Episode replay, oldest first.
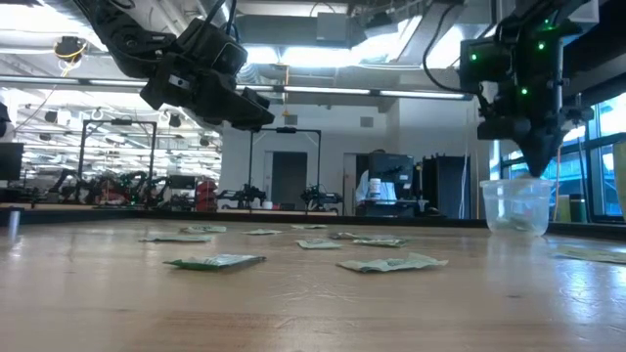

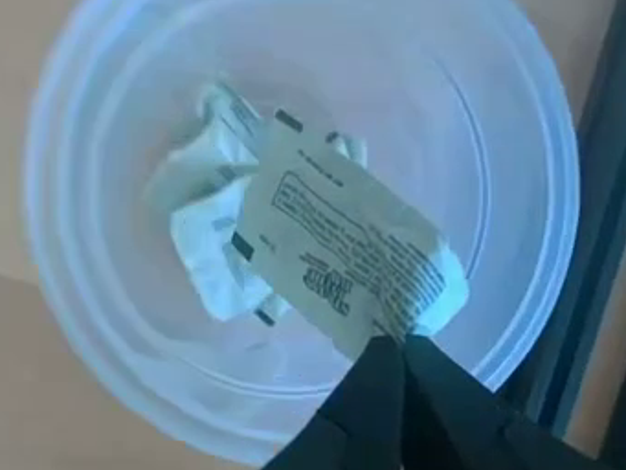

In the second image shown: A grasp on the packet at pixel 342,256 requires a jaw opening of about 31 mm.
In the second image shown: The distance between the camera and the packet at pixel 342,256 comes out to 116 mm.
